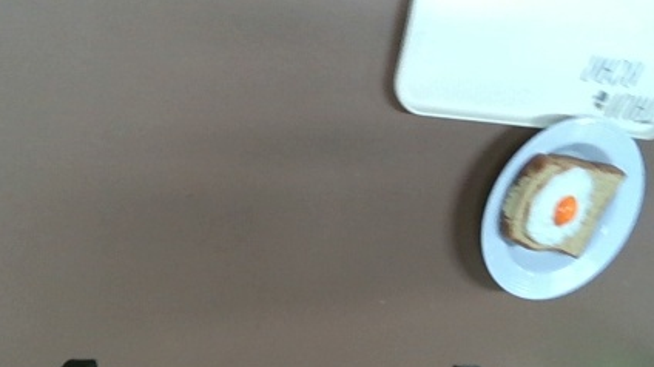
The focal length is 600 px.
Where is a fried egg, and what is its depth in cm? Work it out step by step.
Location: (560, 205)
Endpoints: (541, 244), (579, 169)
Apparent size = √((579 − 541)² + (244 − 169)²) = 84 px
Physical size ≈ 9.1 cm
Distance from the camera = focal length × physical size / apparent size = 600 × 9.1 / 84 = 65.0 cm
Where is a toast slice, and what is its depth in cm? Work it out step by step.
Location: (543, 167)
Endpoints: (530, 249), (580, 159)
Apparent size = √((580 − 530)² + (249 − 159)²) = 103 px
Physical size ≈ 11.0 cm
Distance from the camera = focal length × physical size / apparent size = 600 × 11.0 / 103 = 64.1 cm
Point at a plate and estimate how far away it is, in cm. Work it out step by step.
Location: (532, 275)
Endpoints: (494, 277), (631, 140)
Apparent size = √((631 − 494)² + (277 − 140)²) = 194 px
Physical size ≈ 21.8 cm
Distance from the camera = focal length × physical size / apparent size = 600 × 21.8 / 194 = 67.4 cm
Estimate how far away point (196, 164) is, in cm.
53.3
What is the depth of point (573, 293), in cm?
76.4
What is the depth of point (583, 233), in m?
0.675
